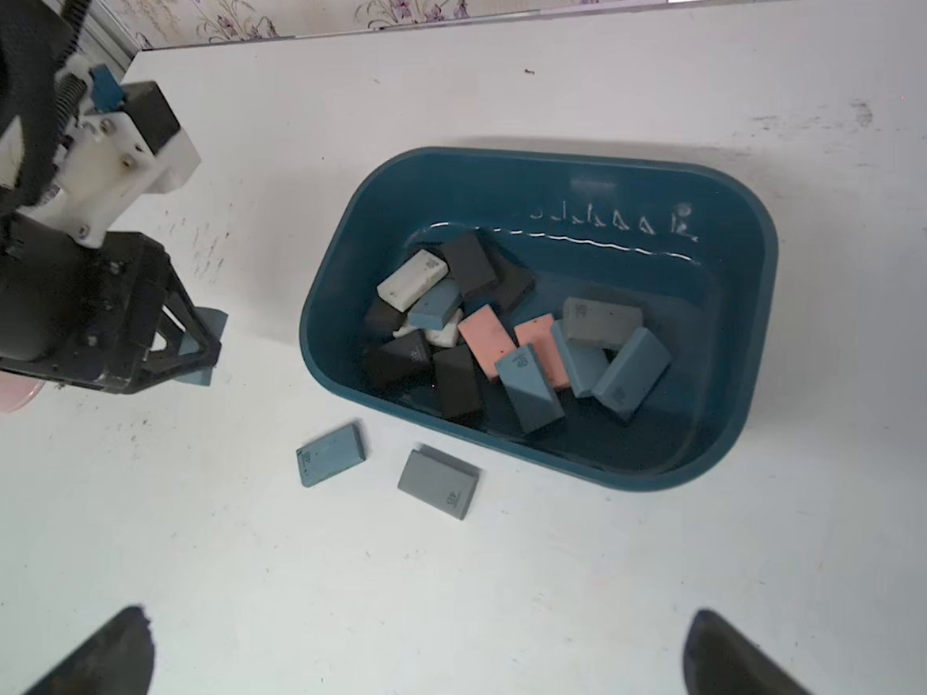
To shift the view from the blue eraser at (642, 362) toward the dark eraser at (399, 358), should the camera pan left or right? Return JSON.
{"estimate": "left"}

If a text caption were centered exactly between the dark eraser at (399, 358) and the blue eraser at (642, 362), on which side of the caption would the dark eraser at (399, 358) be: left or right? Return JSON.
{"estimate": "left"}

